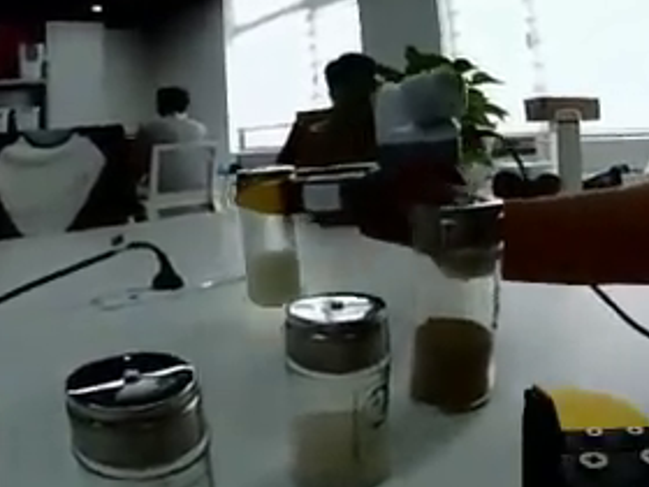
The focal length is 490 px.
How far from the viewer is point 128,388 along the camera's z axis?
13.4 centimetres

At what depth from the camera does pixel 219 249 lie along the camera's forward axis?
0.779 m

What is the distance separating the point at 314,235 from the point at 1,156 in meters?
0.819

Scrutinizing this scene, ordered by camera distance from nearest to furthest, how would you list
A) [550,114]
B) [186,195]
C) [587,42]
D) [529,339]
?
[529,339], [550,114], [587,42], [186,195]

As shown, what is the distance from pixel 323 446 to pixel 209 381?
148mm

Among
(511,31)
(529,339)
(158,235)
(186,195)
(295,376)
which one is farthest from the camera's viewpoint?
(186,195)

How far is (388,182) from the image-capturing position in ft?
1.154

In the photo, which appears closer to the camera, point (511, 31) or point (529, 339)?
point (529, 339)

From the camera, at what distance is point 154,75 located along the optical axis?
5172 millimetres

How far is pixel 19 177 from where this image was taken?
102.4 centimetres

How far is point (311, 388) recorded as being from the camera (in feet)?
0.647

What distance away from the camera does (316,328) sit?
0.194m

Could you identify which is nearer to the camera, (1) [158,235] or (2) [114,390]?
(2) [114,390]

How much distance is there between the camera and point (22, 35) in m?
4.058

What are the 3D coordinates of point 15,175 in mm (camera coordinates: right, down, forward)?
(-761, -153, 1020)

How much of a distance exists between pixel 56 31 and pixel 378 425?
5471mm

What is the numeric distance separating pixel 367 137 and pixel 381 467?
0.921 m

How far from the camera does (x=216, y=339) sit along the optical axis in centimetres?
40.2

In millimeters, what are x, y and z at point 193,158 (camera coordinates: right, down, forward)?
(-745, -478, 2677)

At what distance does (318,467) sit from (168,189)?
2.618 meters

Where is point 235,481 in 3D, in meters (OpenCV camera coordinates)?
(-0.040, 0.118, 0.217)

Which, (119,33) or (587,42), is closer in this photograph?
(587,42)

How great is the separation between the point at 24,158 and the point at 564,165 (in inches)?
52.75
